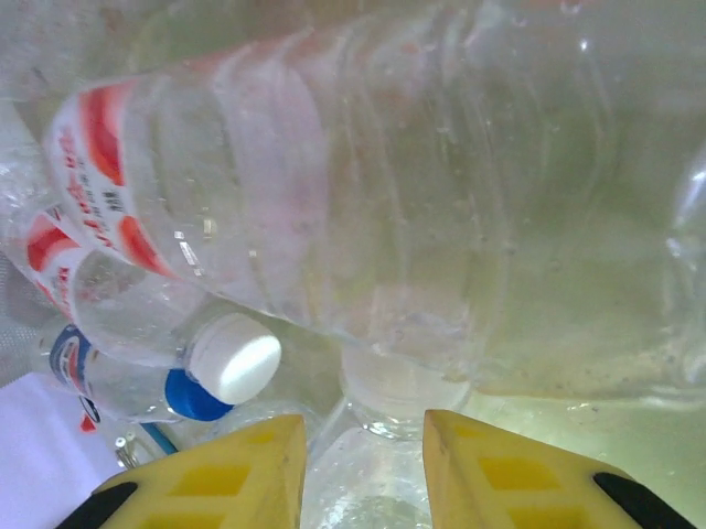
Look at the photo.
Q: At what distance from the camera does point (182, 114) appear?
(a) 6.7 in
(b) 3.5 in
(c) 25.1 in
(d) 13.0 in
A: b
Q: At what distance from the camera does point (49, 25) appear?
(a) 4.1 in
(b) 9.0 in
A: b
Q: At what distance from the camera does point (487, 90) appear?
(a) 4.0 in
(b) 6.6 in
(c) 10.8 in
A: a
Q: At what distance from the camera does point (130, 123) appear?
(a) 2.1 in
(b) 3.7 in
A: b
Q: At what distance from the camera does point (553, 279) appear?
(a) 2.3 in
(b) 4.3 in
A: b
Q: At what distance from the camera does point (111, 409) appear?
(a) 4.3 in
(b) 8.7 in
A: b
